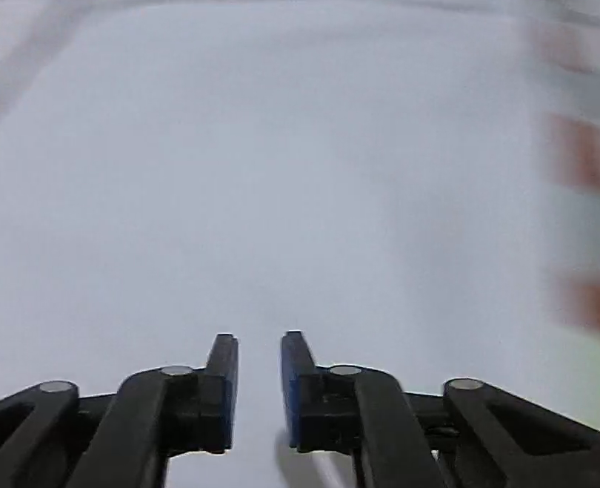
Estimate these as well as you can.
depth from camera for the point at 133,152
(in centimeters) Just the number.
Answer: 34.8
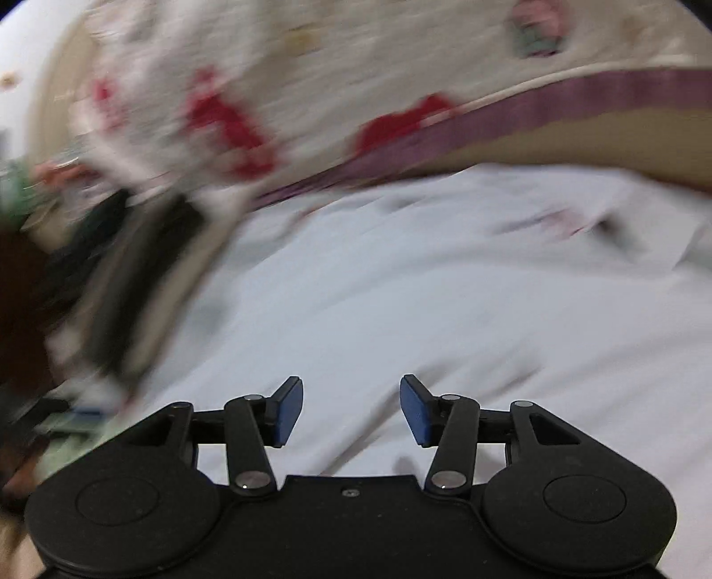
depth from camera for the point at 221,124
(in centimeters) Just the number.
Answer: 49.1
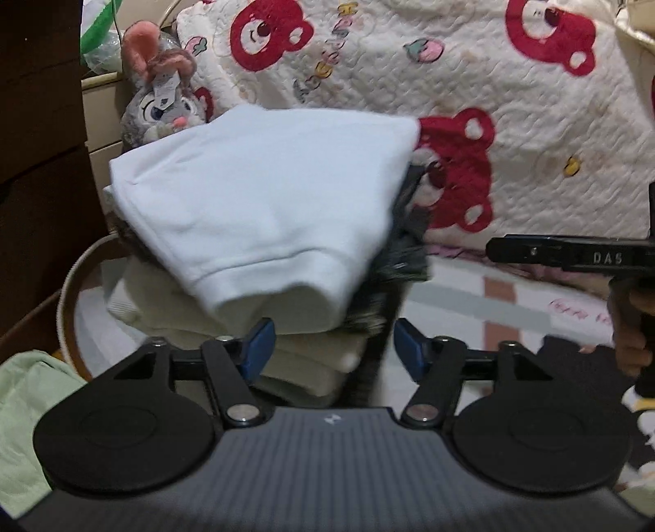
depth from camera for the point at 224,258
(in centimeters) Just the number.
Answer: 17.3
